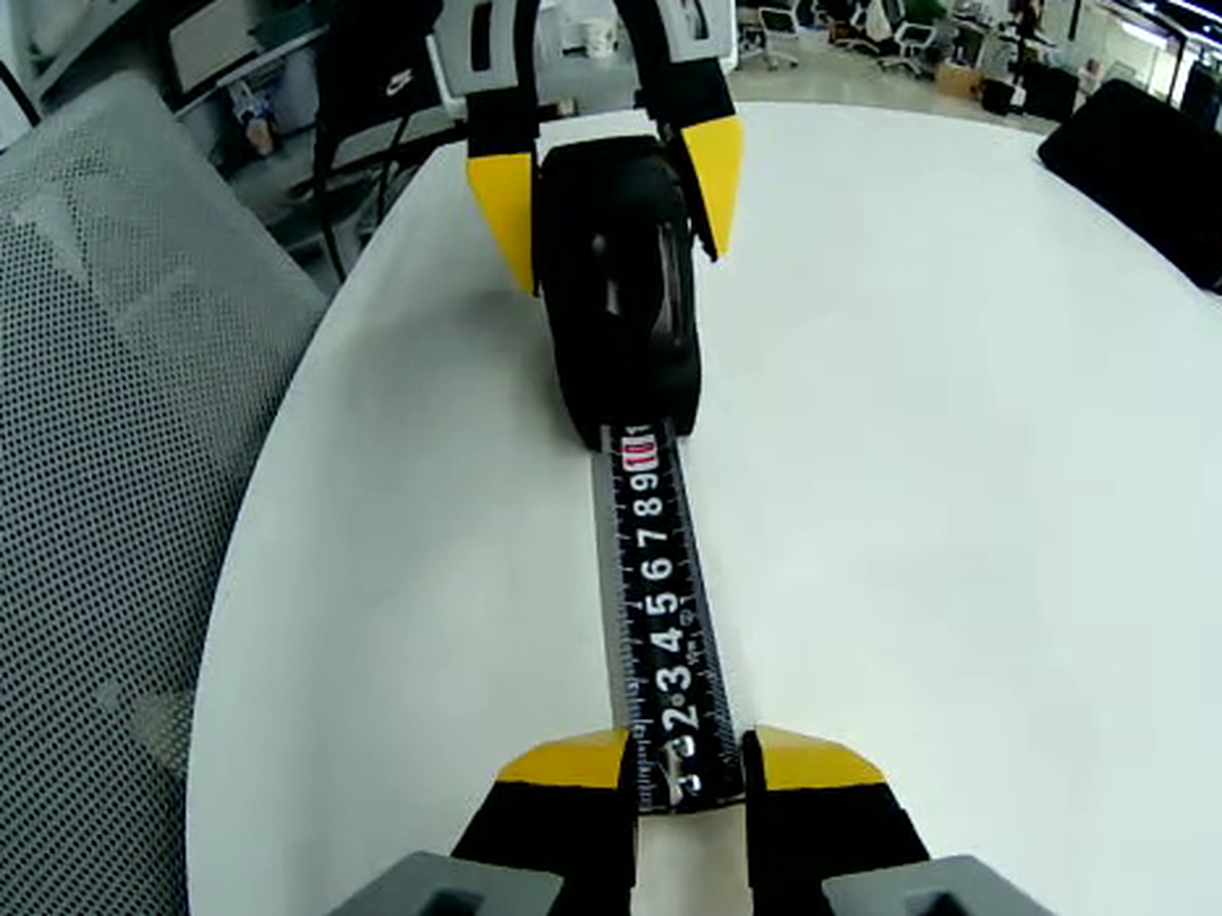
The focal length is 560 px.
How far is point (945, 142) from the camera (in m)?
0.401
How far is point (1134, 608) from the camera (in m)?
0.136
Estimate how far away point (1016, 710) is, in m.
0.122
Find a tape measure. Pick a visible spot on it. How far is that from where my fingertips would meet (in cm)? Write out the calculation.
Where the fingertips would meet: at (692, 726), depth ~ 12.5 cm
Tape measure: at (673, 700), depth ~ 12.1 cm
Forward = object depth - fingertip depth = 12.1 - 12.5 = -0.4 cm
Right of the fingertips ~ -0.5 cm
Down from the fingertips ~ -0.9 cm
Total distance = sqrt(forward**2 + right**2 + down**2) = sqrt((-0.4)**2 + (-0.5)**2 + (-0.9)**2) = 1.1 cm
